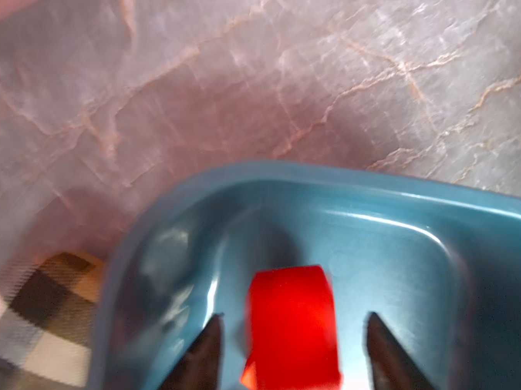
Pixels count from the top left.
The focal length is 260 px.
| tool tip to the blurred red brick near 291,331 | 0.8 cm |
